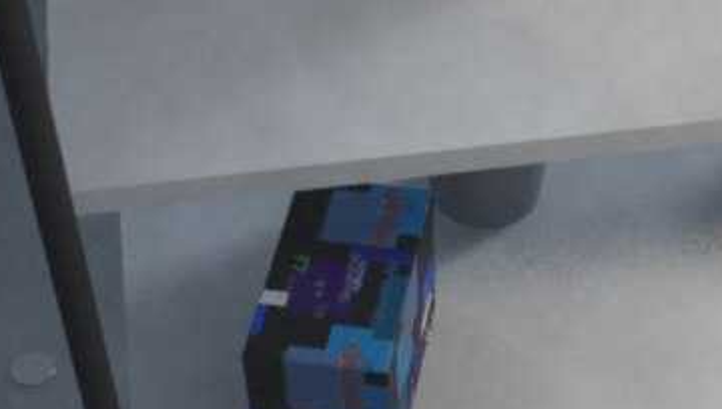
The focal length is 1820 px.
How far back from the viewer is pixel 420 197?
671 mm

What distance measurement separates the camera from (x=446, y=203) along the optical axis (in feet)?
2.456

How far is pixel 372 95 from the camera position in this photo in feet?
1.765

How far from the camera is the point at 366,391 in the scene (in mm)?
622

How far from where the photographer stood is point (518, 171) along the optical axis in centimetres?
72.5
